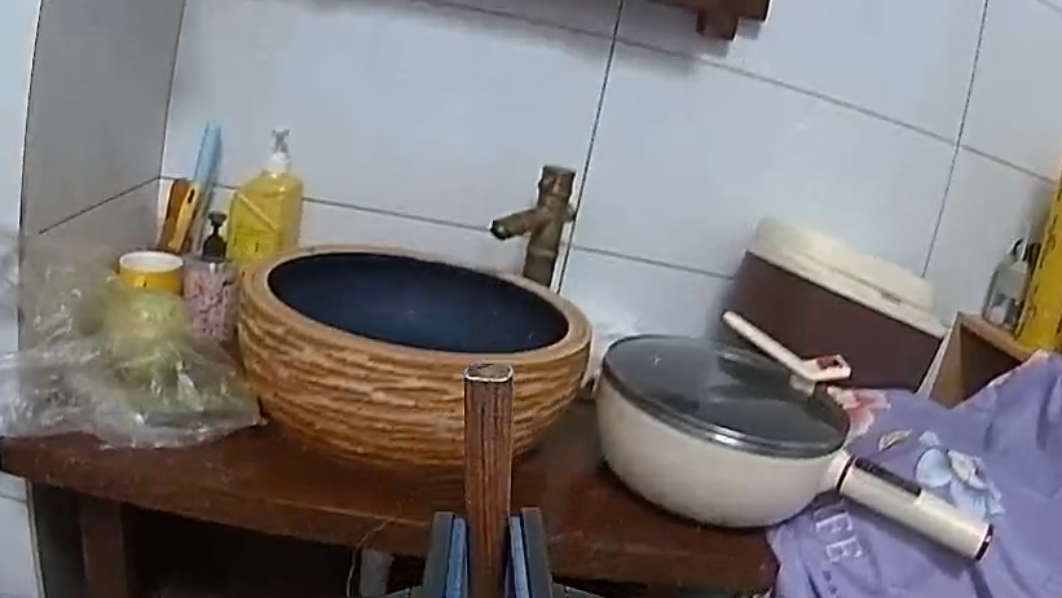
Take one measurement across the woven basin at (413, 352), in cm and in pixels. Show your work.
Physical size ≈ 35.2 cm
Edges: (234, 324), (573, 398)
Size in the image = √((573 − 234)² + (398 − 324)²) = 347 px
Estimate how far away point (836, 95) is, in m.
1.077
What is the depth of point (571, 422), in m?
0.979
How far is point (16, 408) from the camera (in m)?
0.682
